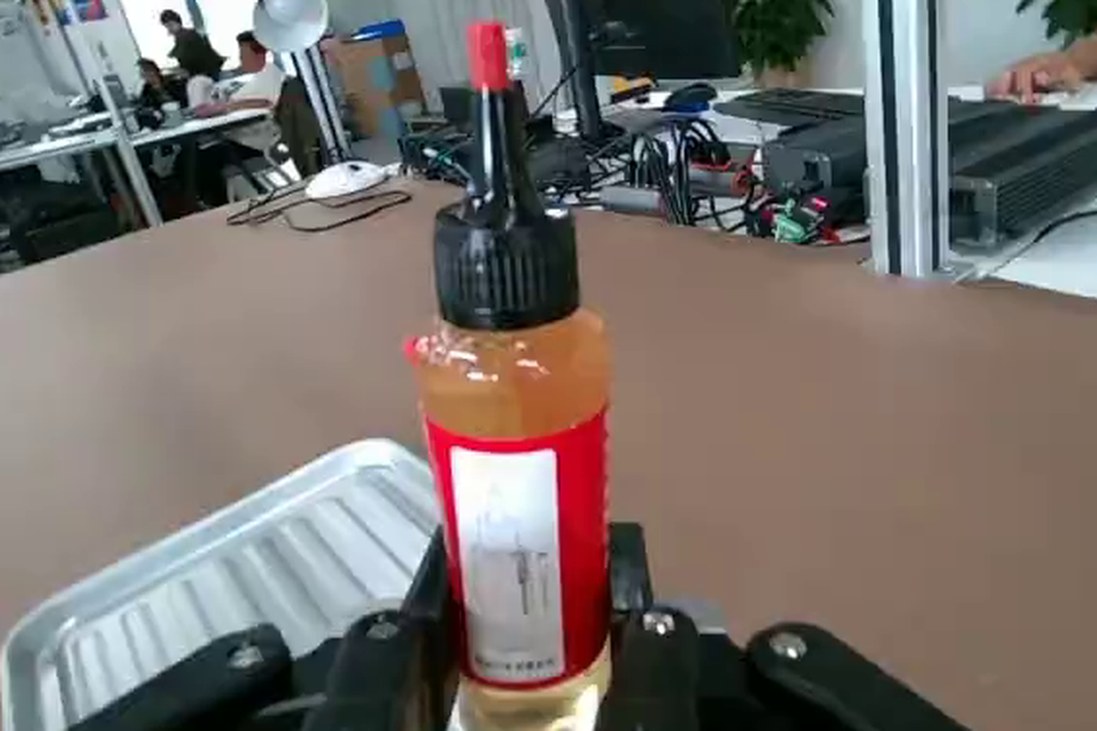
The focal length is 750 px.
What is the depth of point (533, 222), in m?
0.11
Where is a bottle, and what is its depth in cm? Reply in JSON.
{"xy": [512, 367], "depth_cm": 10.7}
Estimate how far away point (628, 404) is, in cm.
45.6
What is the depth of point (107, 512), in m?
0.45
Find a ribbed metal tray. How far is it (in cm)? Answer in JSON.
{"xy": [318, 549], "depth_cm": 37.3}
